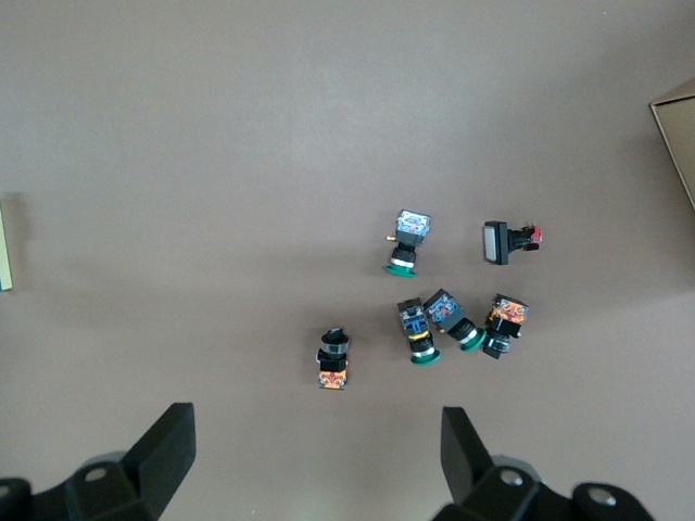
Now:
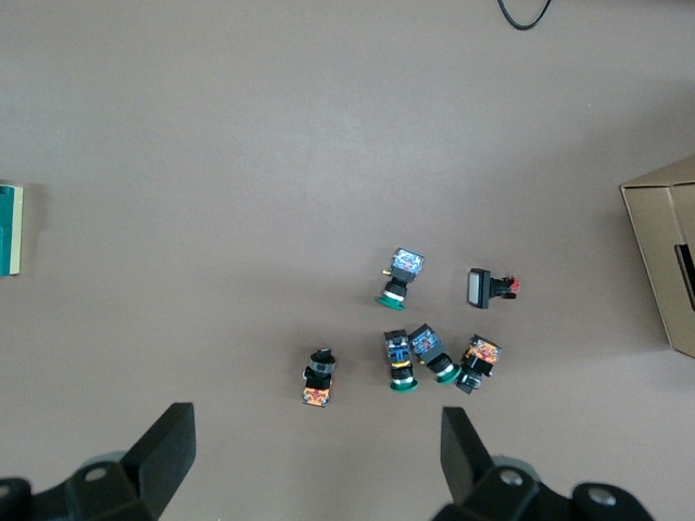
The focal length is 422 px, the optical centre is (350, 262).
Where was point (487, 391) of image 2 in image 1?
[516, 353]
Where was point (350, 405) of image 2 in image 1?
[371, 384]
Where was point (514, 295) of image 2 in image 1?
[536, 246]
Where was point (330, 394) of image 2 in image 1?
[348, 375]
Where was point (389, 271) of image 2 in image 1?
[394, 237]
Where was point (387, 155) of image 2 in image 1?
[375, 108]
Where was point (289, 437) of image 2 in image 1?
[312, 423]
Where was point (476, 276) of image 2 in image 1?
[491, 229]
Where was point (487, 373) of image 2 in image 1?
[515, 335]
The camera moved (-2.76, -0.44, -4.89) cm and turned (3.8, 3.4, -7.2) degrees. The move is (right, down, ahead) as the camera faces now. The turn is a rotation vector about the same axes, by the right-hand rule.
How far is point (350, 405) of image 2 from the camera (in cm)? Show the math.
Match in image 1: (371, 384)
Lens distortion: small
With the camera's turn undone = (371, 384) rotated by (-3.8, -3.4, 7.2) degrees = (329, 415)
Parallax in x = 329 − 350 = -21 px
Pixels from centre = 329 − 350 = -21 px
Depth = (focal length × move right − pixels from centre × move ahead) / parallax = (422 × (-2.76) − (-21) × (-4.89)) / (-21) = (-1164.72 − 102.69) / (-21) = -1267.41 / (-21) = 60.4 cm
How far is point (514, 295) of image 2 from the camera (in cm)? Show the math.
Match in image 1: (536, 246)
Lens distortion: small
With the camera's turn undone = (536, 246) rotated by (-3.8, -3.4, 7.2) degrees = (506, 295)
Parallax in x = 506 − 514 = -8 px, too small to triangulate
Depth by eye ≈ 56.2 cm
